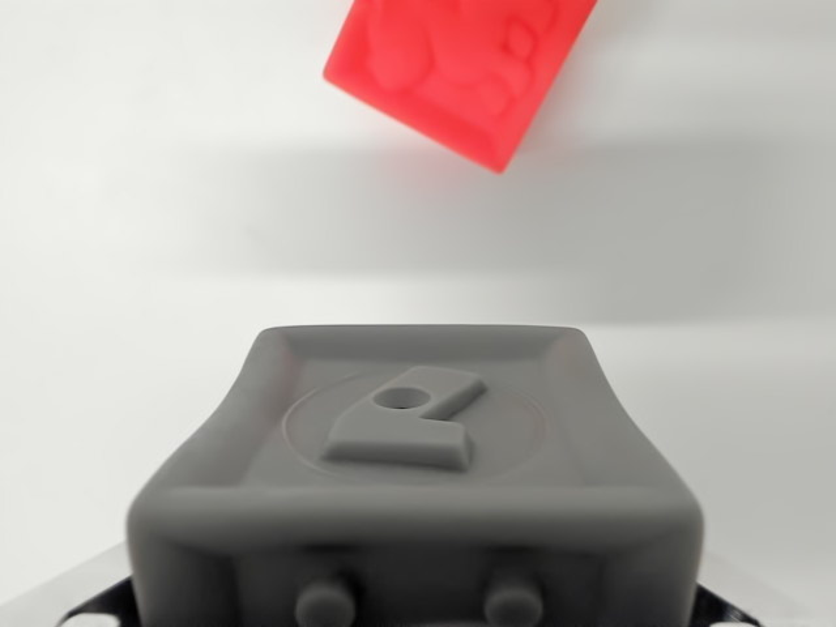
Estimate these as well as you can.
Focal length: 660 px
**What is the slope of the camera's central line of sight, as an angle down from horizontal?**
Roughly 73°

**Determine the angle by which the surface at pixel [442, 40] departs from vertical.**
Roughly 87°

